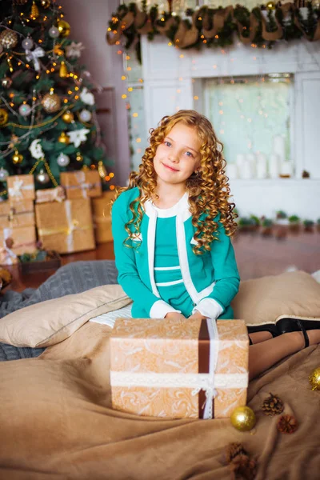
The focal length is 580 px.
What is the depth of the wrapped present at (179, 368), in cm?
166.3
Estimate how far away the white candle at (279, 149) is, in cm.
568.4
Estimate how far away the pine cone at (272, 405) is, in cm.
182.3
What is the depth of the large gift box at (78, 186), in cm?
465.6
